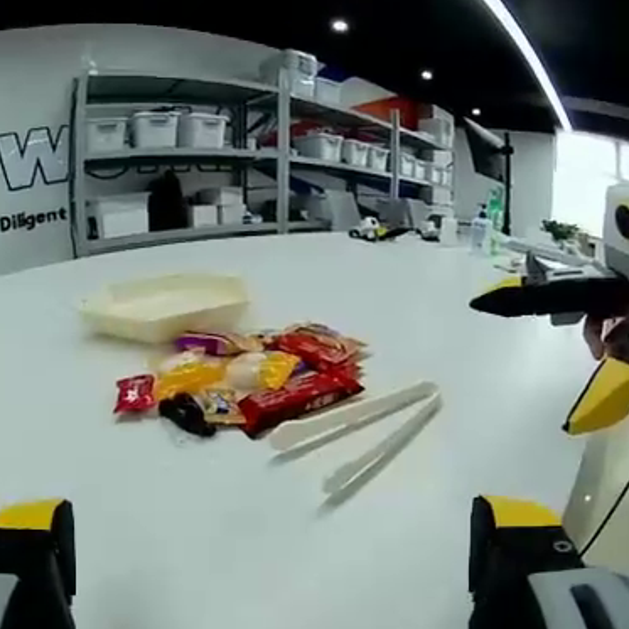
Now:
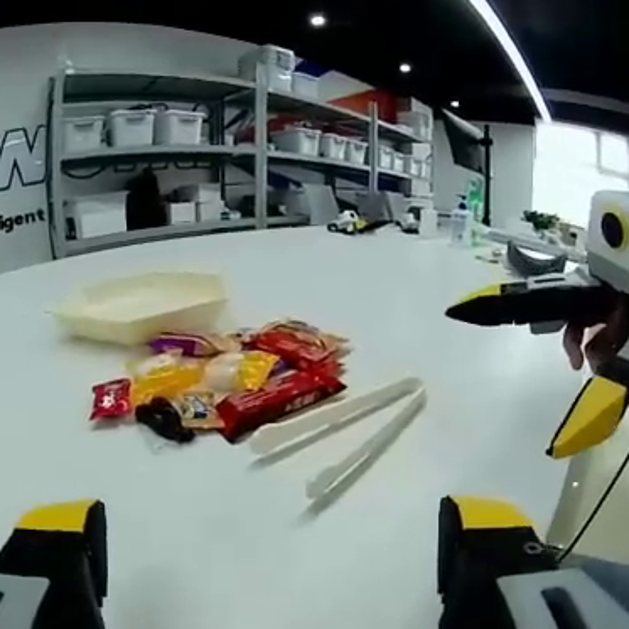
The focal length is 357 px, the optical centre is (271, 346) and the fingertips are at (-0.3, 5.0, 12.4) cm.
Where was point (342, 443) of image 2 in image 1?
[359, 442]
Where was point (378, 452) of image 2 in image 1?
[394, 452]
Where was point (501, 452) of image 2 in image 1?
[515, 456]
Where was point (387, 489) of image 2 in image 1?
[402, 488]
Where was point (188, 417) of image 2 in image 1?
[210, 412]
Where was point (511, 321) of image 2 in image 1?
[532, 312]
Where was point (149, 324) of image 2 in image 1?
[172, 323]
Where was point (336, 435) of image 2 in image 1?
[353, 435]
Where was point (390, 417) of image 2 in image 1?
[406, 419]
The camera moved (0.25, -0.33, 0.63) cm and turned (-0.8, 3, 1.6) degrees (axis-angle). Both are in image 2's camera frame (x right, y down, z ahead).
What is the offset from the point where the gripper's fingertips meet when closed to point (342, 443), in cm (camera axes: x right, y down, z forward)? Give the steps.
Match in image 1: (359, 442)
Lens distortion: too large to triangulate
Depth by eye ~ 20.9 cm
Right of the camera ~ 4.3 cm
Down from the camera ~ 5.9 cm
From the fingertips = (right, down, depth) - fingertips = (4.3, 5.9, 20.9) - (-0.3, 5.0, 12.4) = (4.6, 0.9, 8.5) cm
If I closed now, would that point be between the fingertips? no
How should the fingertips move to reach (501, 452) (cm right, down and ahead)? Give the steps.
Match in image 1: (515, 456)
Lens distortion: too large to triangulate
Depth by eye ~ 18.8 cm
Right of the camera ~ 14.9 cm
Down from the camera ~ 6.9 cm
From the fingertips = (right, down, depth) - fingertips = (14.9, 6.9, 18.8) - (-0.3, 5.0, 12.4) = (15.2, 1.9, 6.4) cm
If I closed now, would that point be between the fingertips? no
